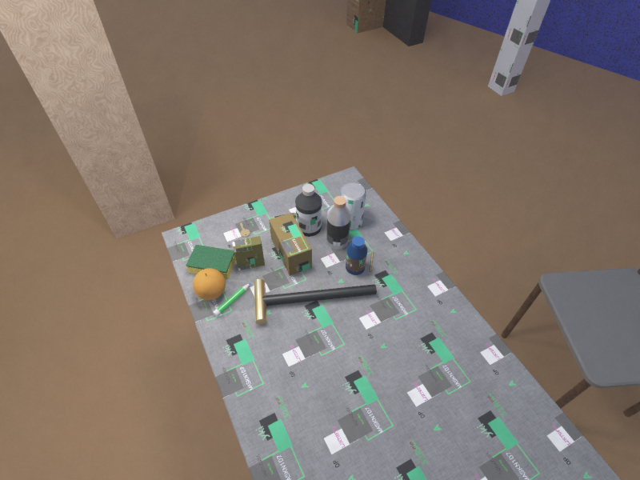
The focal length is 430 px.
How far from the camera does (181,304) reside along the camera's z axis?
6.779 ft

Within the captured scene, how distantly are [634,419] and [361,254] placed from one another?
5.069 ft

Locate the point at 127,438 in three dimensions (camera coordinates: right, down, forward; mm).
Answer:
(-752, 778, 1680)

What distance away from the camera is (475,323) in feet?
3.289

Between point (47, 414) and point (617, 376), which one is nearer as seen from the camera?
point (617, 376)

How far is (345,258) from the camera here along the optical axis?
1119mm

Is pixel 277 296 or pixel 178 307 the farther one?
pixel 178 307

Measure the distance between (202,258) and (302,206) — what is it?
0.921 feet

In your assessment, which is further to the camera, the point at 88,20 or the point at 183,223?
the point at 183,223

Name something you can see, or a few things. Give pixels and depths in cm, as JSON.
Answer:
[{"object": "bottle", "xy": [309, 211], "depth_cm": 109.0}, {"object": "marker", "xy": [230, 300], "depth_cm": 102.0}, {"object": "box", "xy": [290, 244], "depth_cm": 104.7}]

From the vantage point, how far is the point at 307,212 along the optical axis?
109.2 cm

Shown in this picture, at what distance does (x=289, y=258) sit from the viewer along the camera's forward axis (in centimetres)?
102.8

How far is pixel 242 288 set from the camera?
3.414 feet

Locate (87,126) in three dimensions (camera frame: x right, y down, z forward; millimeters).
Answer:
(-986, -484, 1821)

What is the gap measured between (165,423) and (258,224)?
1.039 metres

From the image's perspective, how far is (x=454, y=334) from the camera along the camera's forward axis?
0.984 metres

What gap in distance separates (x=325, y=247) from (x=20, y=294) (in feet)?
5.817

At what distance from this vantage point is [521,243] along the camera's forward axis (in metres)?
2.326
